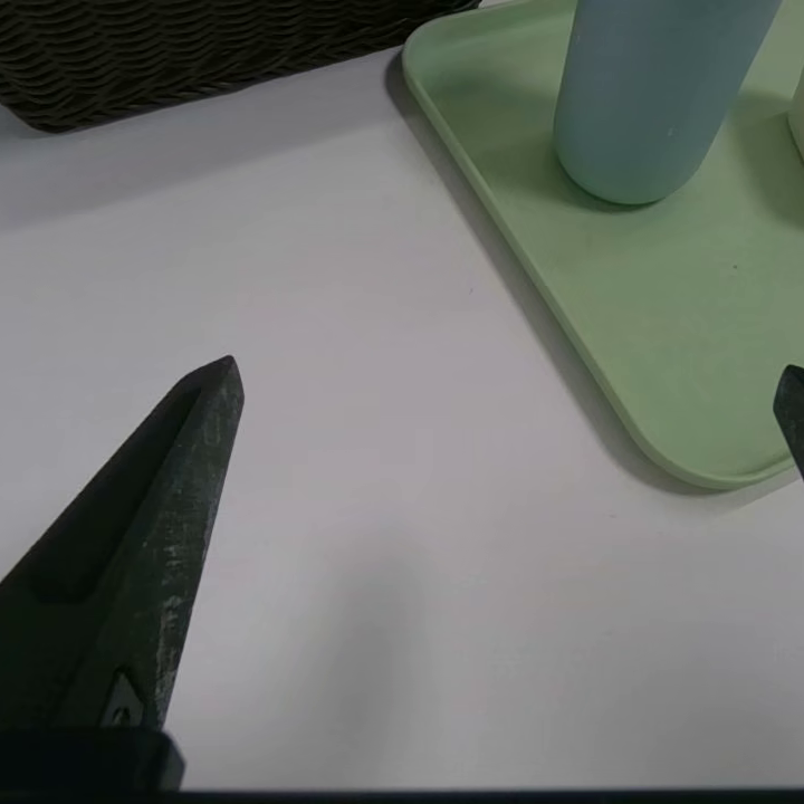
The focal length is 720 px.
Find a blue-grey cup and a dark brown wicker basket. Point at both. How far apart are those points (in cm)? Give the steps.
Blue-grey cup: at (661, 51), depth ≈ 24.3 cm
Dark brown wicker basket: at (80, 63), depth ≈ 28.6 cm
Difference across the image ≈ 22.1 cm
Depth difference = 28.6 - 24.3 = 4.3 cm
Straight-line distance = √(difference across the image² + depth difference²) = √(22.1² + 4.3²) = 22.5 cm
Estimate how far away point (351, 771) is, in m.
0.205
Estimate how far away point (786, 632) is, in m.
0.231
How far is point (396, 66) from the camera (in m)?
0.354
